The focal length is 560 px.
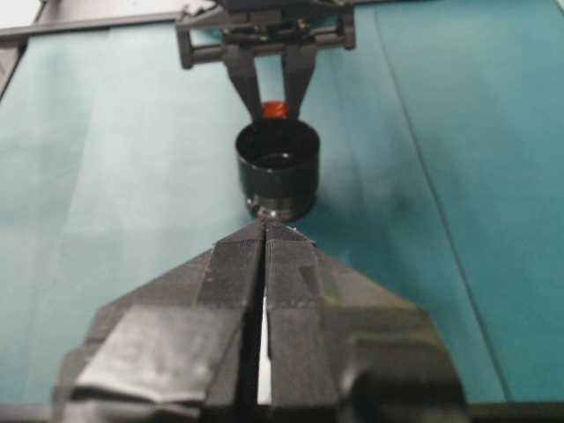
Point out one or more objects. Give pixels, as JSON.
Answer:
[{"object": "holder", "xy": [279, 168]}]

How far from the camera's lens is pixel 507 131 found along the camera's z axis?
0.56 m

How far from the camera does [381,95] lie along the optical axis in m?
0.62

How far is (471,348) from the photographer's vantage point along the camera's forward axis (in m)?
0.40

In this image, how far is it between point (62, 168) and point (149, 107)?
124mm

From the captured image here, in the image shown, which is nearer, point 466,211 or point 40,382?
point 40,382

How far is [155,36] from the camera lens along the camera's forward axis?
73.7cm

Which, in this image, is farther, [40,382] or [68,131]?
[68,131]

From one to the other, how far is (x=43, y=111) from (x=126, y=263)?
0.28m

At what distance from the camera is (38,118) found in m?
0.62

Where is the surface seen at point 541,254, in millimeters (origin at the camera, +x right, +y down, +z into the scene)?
(206, 14, 455)

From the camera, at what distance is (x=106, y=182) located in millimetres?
542

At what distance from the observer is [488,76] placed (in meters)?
0.64

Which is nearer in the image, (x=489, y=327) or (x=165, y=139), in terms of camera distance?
(x=489, y=327)

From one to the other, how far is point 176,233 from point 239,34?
0.587 feet

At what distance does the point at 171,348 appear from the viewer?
0.200 feet

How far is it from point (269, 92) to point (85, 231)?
0.27m

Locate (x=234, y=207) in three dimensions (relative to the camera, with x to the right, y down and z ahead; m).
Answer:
(-0.054, -0.027, 0.511)
